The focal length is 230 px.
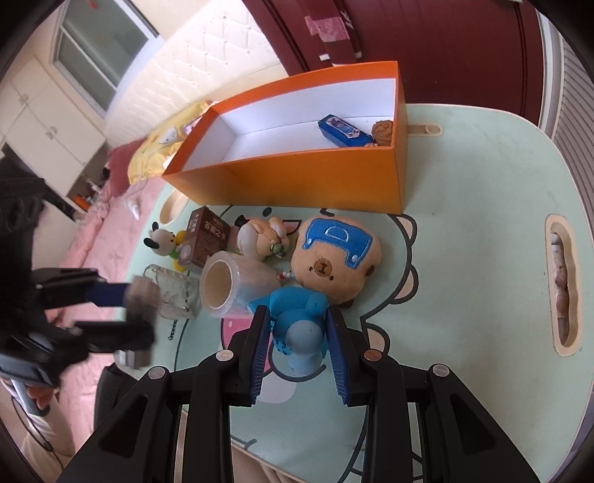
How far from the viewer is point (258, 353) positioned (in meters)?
0.087

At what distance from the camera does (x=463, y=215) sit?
0.132 m

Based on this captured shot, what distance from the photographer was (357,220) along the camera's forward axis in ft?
0.551

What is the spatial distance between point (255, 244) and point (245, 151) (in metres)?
0.170

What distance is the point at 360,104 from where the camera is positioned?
19.5cm

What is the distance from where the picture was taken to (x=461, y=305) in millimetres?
113

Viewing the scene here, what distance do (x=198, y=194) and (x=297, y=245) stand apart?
0.157 metres

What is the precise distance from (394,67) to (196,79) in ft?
3.021

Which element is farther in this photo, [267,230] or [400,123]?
[267,230]

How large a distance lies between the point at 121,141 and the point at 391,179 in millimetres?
2134

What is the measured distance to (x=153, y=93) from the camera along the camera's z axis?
2.591 ft

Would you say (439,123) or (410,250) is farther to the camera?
(439,123)

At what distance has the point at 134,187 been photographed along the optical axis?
938mm

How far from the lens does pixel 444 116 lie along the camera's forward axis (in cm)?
16.8

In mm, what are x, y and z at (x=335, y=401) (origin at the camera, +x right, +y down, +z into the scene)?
(25, 93, 122)

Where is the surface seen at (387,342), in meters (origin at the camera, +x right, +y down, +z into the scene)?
(0.056, 0.054, 0.125)

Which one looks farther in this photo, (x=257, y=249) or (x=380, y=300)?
(x=257, y=249)

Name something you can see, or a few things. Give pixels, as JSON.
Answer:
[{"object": "maroon wardrobe", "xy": [445, 37]}]
